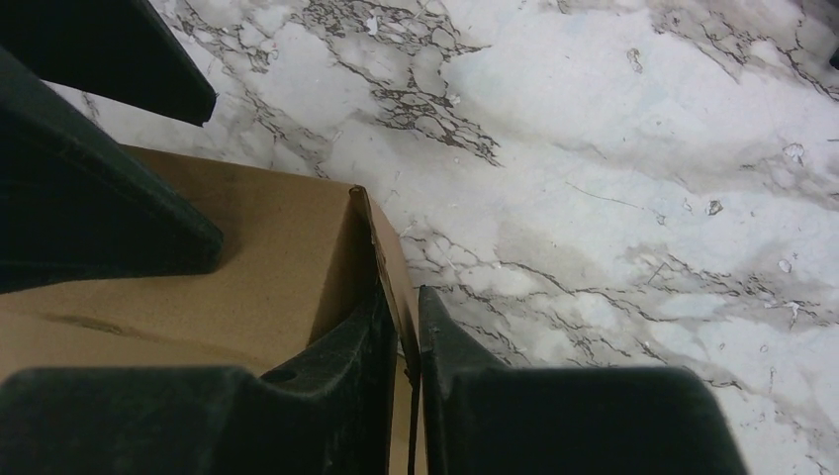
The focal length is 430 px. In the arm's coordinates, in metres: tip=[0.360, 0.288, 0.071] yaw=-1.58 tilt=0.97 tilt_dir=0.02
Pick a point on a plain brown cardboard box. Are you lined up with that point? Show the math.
Plain brown cardboard box: pixel (310, 237)
Spot straight below the gripper: (416, 290)
Offset right in the image ≈ -0.022 m
Offset up in the image ≈ 0.017 m
Image right, in the arm's axes = (cos(yaw), sin(yaw)) = (cos(-1.58), sin(-1.58)) = (-0.009, -1.000)
Image up, in the arm's axes = (-sin(yaw), cos(yaw)) = (1.000, -0.009)
Move = offset right × image right + offset up × image up = -0.022 × (-0.009, -1.000) + 0.017 × (1.000, -0.009) = (0.017, 0.022) m
Target = tip + move = (0.360, 0.288) + (0.017, 0.022) = (0.377, 0.310) m
Distance to move = √(0.017² + 0.022²) = 0.028 m
Lined up (within 0.02 m)? 0.028 ≥ 0.02, so no
